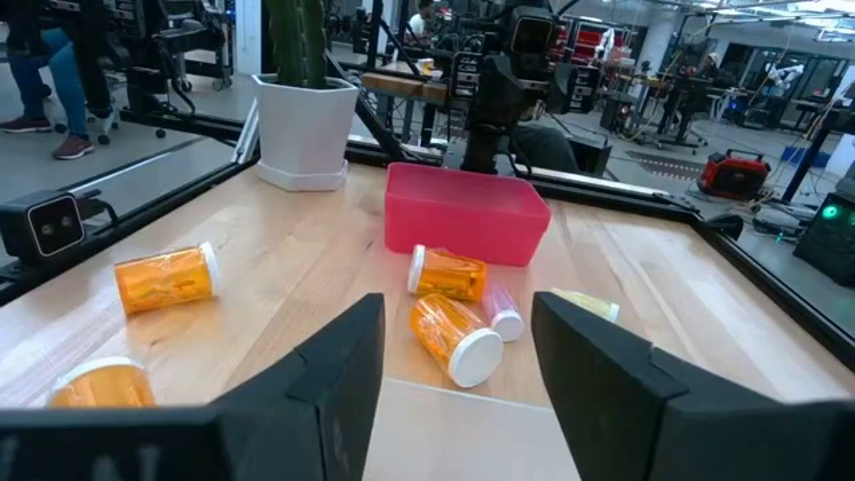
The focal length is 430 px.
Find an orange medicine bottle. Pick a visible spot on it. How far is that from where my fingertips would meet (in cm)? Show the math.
Where the fingertips would meet: pixel (467, 313), depth ~ 10.9 cm
Orange medicine bottle: pixel (464, 346), depth ~ 29.2 cm
Ahead = object depth - fingertip depth = 29.2 - 10.9 = 18.3 cm
Right of the fingertips ~ 1.5 cm
Down from the fingertips ~ 5.4 cm
Total distance = sqrt(ahead**2 + right**2 + down**2) = sqrt(18.3**2 + 1.5**2 + 5.4**2) = 19.1 cm
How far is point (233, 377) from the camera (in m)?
0.28
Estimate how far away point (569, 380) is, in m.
0.08
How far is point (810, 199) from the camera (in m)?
3.56
